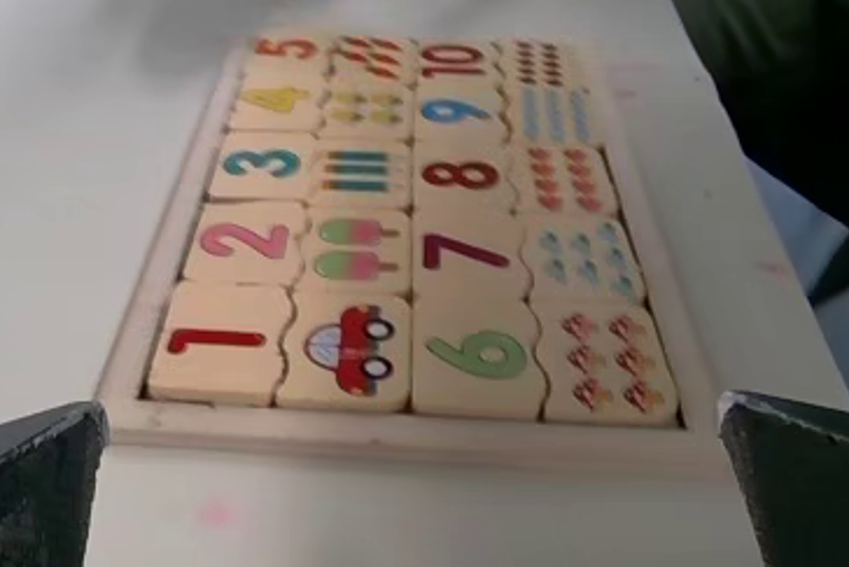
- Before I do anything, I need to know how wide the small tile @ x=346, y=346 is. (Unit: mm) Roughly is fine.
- 28 millimeters
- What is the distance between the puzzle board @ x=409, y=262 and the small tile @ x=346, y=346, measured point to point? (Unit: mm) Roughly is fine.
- 35 millimeters
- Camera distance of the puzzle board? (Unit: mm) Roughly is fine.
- 231 millimeters
